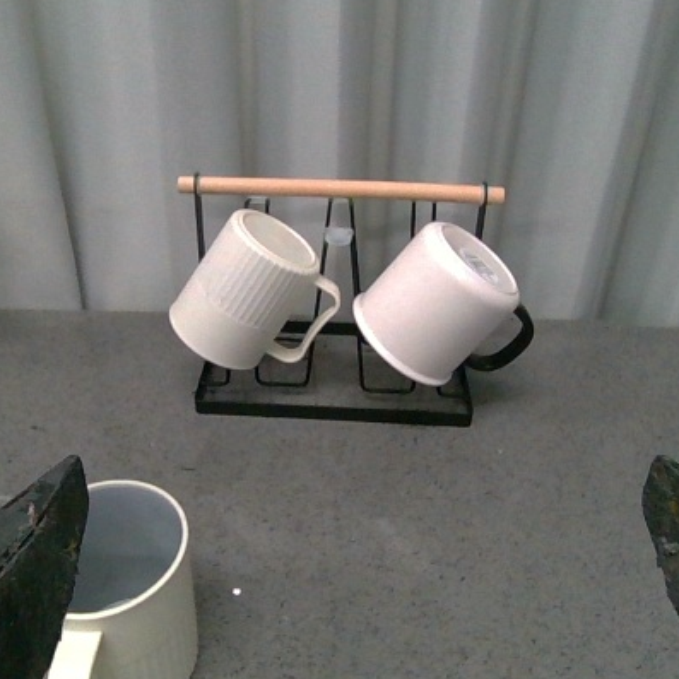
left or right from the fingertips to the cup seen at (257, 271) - left
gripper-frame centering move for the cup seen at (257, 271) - left 0.036 m / down 0.143 m
